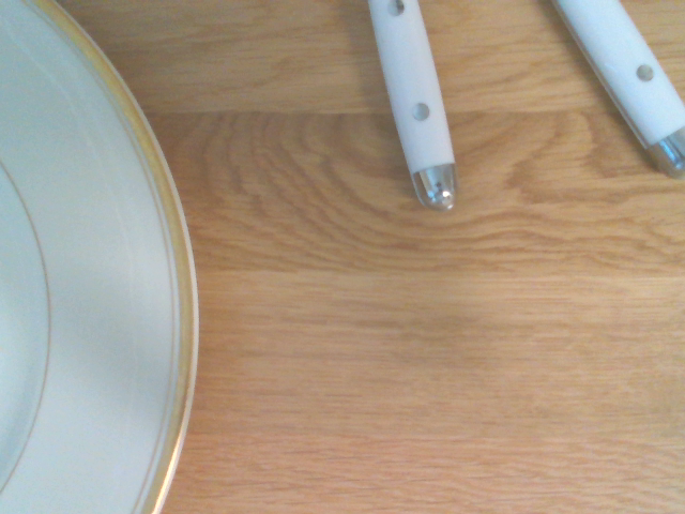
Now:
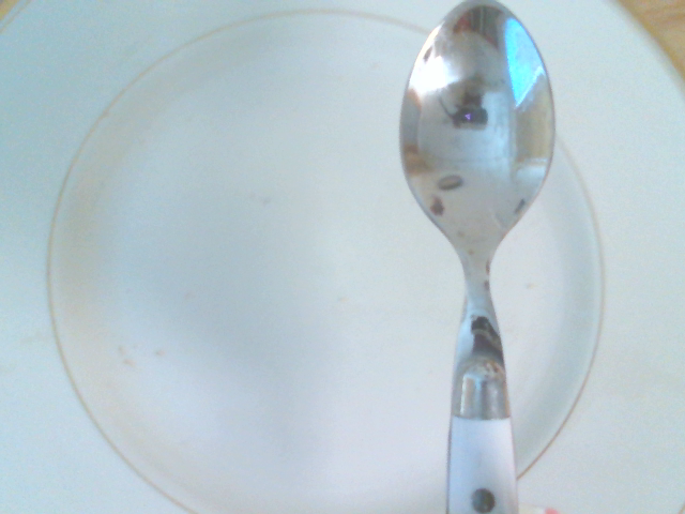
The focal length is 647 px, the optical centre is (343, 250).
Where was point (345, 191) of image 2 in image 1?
out of view
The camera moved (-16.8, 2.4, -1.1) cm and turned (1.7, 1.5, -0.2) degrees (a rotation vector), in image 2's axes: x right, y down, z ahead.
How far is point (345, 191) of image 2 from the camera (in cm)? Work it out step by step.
In image 1: out of view, so can't triangulate
Estimated depth ≈ 22.0 cm
